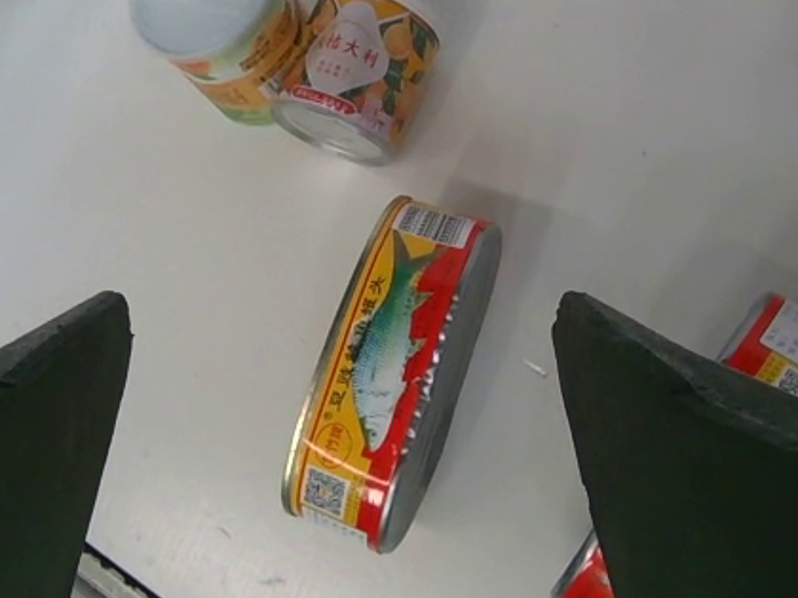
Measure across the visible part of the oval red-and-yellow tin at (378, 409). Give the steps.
True span: about 13.0 cm
Edges: (339, 523), (447, 212)
Apparent span = sqrt((447 - 339)^2 + (523 - 212)^2) = 329 px
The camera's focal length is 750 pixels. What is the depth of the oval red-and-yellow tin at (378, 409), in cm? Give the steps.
Distance from the camera = focal length * true span / apparent span = 750 * 13.0 / 329 = 29.6 cm
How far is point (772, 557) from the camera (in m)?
0.072
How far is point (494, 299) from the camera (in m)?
0.351
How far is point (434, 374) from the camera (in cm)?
28.5
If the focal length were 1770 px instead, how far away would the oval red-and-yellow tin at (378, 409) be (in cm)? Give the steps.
Distance from the camera = focal length * true span / apparent span = 1770 * 13.0 / 329 = 69.9 cm
